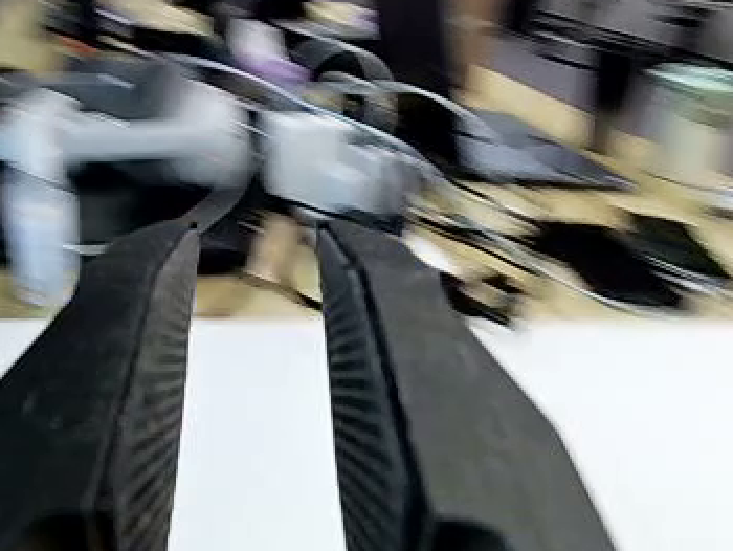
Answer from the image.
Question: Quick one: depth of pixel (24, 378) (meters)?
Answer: approx. 0.059 m

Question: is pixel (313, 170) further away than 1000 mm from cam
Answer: no

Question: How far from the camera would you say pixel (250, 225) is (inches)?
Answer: approx. 23.4 in

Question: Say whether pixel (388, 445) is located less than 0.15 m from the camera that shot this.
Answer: yes

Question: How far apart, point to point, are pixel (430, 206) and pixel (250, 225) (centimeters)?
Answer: approx. 24.3 cm

